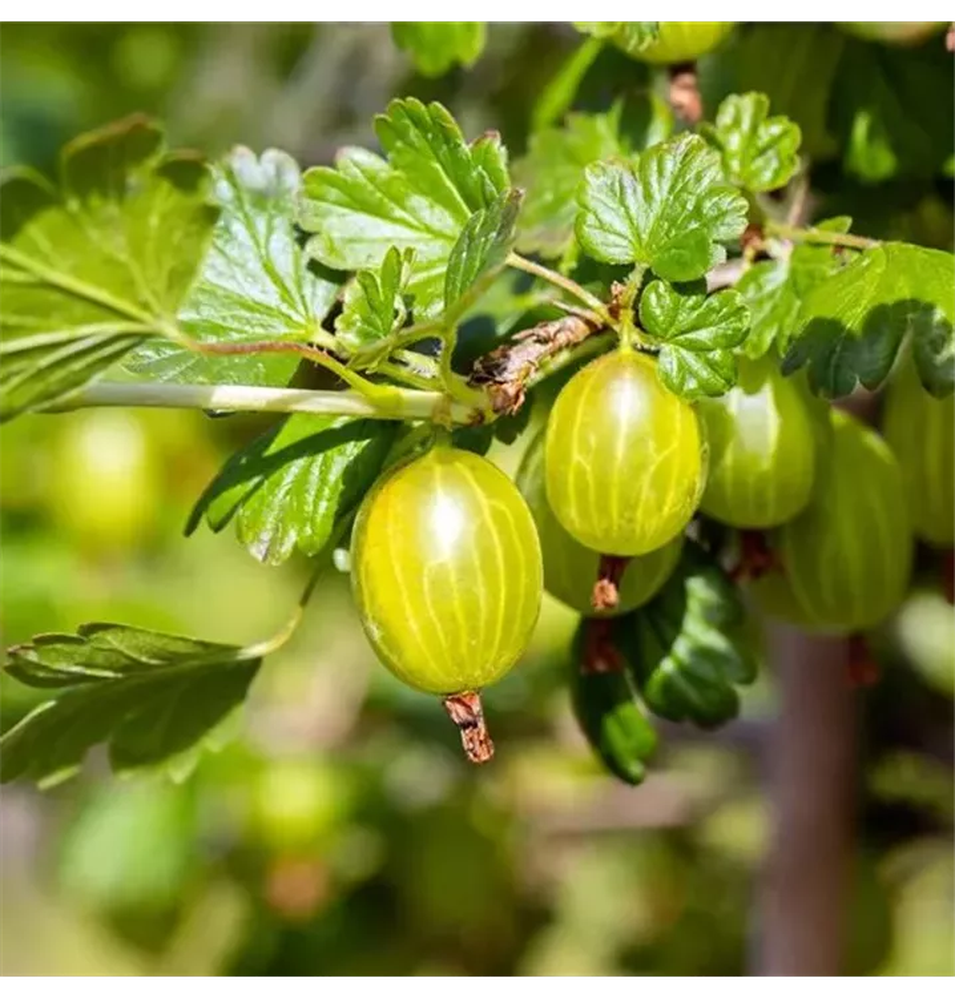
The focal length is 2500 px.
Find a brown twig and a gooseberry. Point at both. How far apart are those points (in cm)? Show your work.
Brown twig: at (526, 359), depth: about 22.1 cm
Gooseberry: at (447, 571), depth: about 21.2 cm
Difference in the image plane: about 2.0 cm
Depth difference = 22.1 - 21.2 = 0.9 cm
Distance = sqrt(difference in the image plane^2 + depth difference^2) = sqrt(2.0^2 + 0.9^2) = 2.2 cm
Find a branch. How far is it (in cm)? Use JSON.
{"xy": [274, 402], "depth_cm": 21.5}
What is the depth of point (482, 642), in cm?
21.4
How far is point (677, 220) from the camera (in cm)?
22.4
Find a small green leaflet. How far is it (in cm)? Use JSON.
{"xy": [248, 282], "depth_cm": 24.2}
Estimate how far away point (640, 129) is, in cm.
26.5
